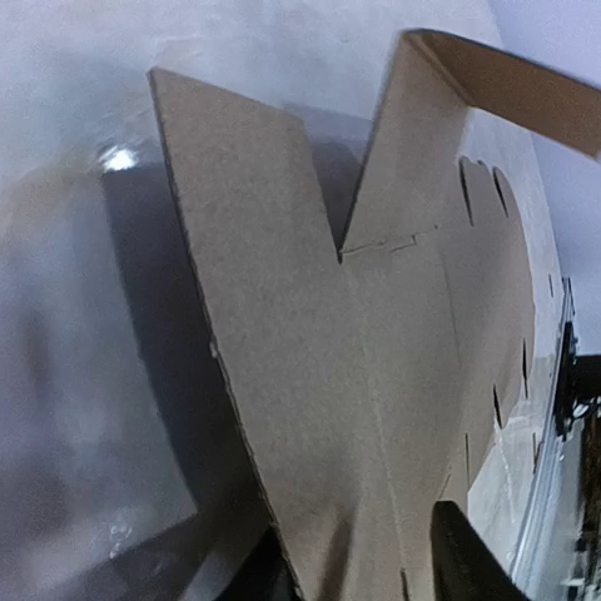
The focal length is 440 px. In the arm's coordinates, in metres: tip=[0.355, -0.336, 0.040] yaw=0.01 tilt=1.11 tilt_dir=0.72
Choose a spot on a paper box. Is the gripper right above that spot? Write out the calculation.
Paper box: at (374, 376)
Spot straight below the gripper: (330, 512)
Gap right in the image: about 0.039 m
Gap up in the image: about 0.034 m
Image right, in the arm's axes = (cos(yaw), sin(yaw)) = (cos(0.01), sin(0.01)) = (1.000, 0.010)
Image up, in the arm's axes = (-sin(yaw), cos(yaw)) = (-0.010, 1.000)
Move = gap right * image right + gap up * image up = 0.039 * (1.000, 0.010) + 0.034 * (-0.010, 1.000) = (0.039, 0.034) m
New position = tip + move = (0.355, -0.336) + (0.039, 0.034) = (0.394, -0.302) m
Distance to move = sqrt(0.039^2 + 0.034^2) = 0.052 m
Lined up (within 0.02 m)? 0.052 >= 0.02, so no
